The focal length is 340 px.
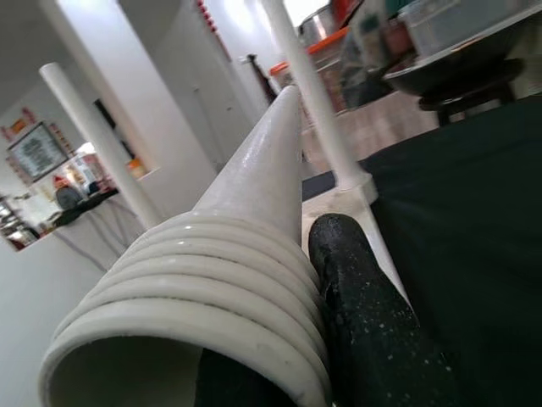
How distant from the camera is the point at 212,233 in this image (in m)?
0.067

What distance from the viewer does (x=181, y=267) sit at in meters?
0.066

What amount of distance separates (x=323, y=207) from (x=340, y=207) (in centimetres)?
2.4

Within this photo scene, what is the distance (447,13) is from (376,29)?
36.8 cm

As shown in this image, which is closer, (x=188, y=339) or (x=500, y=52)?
(x=188, y=339)

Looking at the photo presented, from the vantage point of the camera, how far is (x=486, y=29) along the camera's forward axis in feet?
2.573

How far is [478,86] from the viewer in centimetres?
84.6

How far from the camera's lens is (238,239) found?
6.6 cm

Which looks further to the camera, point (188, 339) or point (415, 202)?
point (415, 202)

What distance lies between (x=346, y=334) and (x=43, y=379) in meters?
0.058

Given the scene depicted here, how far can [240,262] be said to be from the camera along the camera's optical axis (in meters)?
0.065

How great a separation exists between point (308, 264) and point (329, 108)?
0.447 meters

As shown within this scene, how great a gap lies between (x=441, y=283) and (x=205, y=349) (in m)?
0.244

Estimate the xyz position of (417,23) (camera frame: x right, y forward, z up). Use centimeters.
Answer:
(36.8, 82.8, 43.0)

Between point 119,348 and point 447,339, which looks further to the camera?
point 447,339

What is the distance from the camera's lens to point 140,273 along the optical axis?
68 mm

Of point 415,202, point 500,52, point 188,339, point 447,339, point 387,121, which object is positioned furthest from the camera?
point 387,121

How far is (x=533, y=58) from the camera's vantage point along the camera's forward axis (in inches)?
34.50

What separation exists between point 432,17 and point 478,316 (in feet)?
2.719

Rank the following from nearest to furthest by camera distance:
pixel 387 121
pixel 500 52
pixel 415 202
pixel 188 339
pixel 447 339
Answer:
pixel 188 339
pixel 447 339
pixel 415 202
pixel 500 52
pixel 387 121

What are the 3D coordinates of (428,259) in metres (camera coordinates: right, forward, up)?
(0.138, 0.292, -0.050)

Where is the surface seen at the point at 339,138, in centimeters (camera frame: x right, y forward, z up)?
(10.4, 48.9, 8.8)

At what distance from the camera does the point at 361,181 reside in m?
0.473
